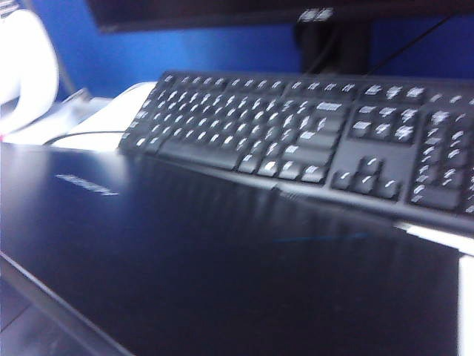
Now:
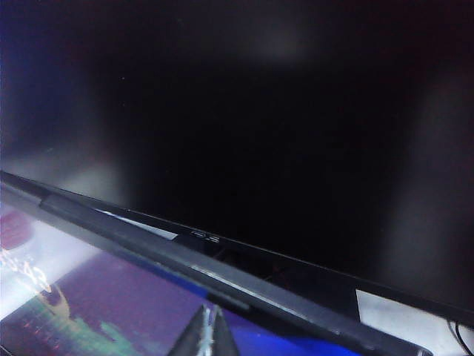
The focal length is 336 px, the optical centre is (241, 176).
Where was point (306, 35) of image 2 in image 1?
out of view
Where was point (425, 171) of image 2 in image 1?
out of view
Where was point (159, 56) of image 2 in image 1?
out of view
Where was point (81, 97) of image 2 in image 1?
out of view
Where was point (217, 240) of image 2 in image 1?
[325, 16]
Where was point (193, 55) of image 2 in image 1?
out of view
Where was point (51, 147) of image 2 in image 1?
out of view
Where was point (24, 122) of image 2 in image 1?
out of view
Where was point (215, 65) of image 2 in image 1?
out of view
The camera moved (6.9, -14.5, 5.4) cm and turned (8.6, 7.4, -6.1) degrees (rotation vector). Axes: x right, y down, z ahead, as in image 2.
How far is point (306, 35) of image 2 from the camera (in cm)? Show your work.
Match in image 1: out of view, so can't triangulate
Estimated depth ≈ 16.6 cm
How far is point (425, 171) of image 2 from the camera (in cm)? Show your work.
Match in image 1: out of view, so can't triangulate
Estimated depth ≈ 17.4 cm
